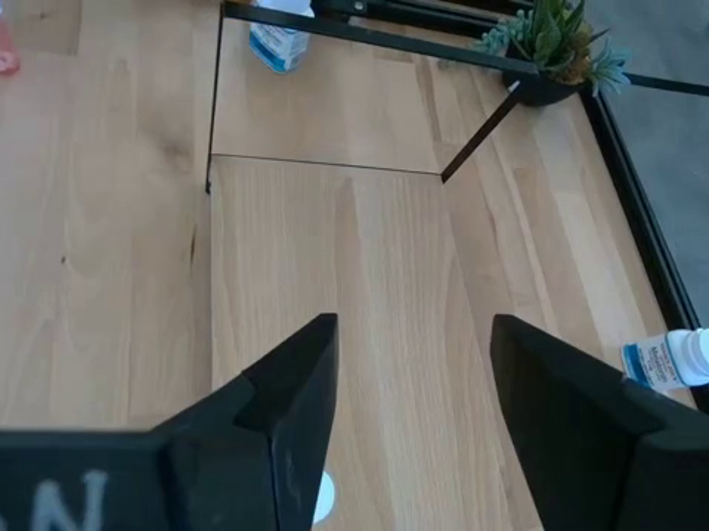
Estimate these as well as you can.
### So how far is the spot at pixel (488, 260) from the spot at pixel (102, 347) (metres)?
0.338 m

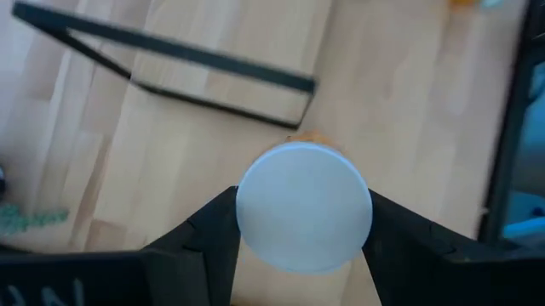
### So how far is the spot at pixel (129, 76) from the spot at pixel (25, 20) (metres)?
0.133 m

